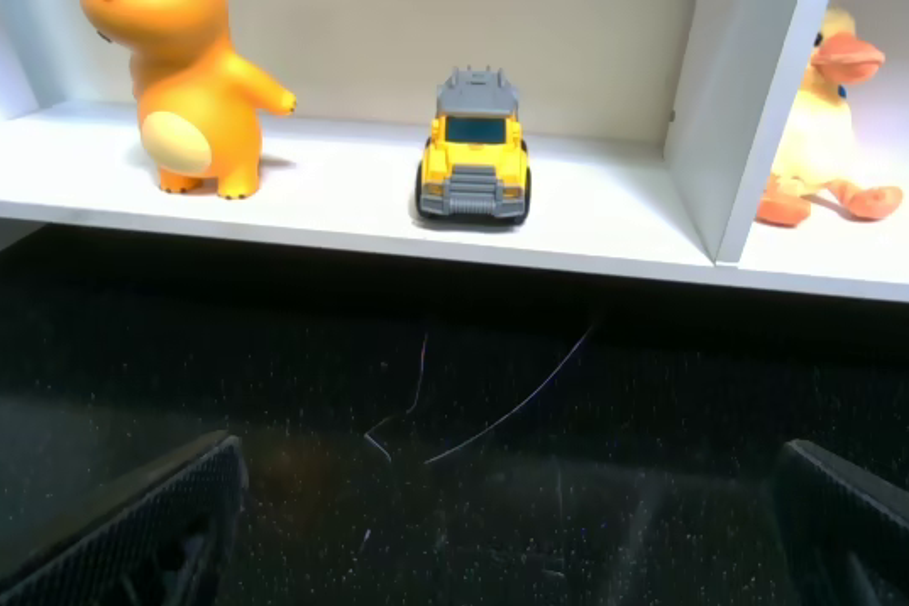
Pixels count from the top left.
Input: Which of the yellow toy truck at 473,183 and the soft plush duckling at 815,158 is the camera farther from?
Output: The more distant is the soft plush duckling.
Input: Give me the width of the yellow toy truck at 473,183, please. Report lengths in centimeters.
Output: Around 5.3 cm across.
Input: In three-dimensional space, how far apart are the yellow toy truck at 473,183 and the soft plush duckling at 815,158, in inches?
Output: Roughly 8.4 in in a straight line.
